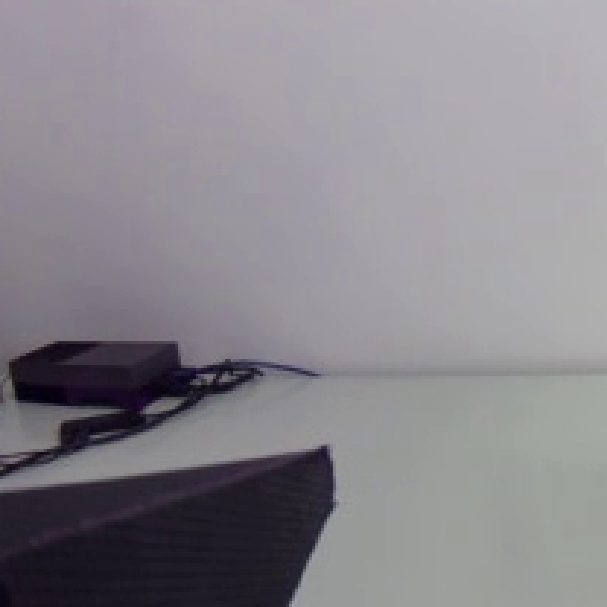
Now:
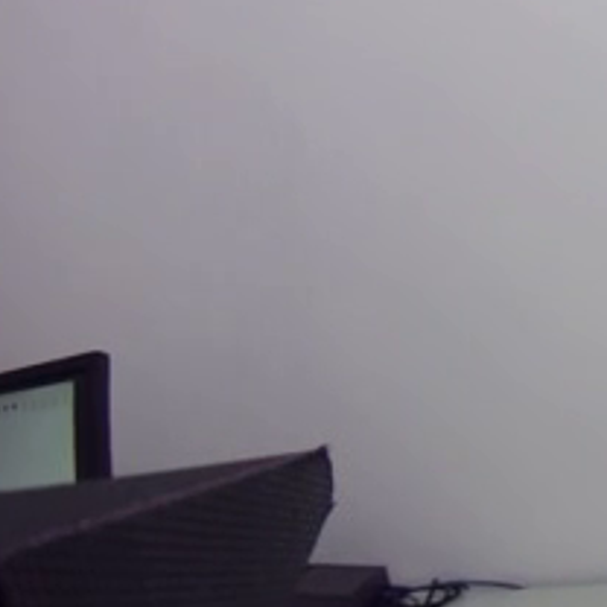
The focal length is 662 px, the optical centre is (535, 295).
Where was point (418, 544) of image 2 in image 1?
[214, 329]
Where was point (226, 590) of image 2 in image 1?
on the gripper
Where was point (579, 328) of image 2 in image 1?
[410, 79]
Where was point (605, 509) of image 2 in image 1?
[417, 287]
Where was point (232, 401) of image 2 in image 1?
[39, 158]
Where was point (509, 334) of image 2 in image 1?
[333, 80]
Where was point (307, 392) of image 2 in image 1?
[115, 144]
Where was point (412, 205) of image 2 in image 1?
out of view
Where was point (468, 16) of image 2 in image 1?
out of view
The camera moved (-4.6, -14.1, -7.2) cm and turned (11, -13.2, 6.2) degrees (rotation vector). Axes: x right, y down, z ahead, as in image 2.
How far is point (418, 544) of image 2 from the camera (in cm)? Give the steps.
Match in image 1: (214, 329)
Lens distortion: too large to triangulate
Depth by eye ≈ 93.3 cm
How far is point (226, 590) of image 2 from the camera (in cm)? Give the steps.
Match in image 1: it moves with the camera, so can't triangulate
Depth by eye ≈ 7.5 cm
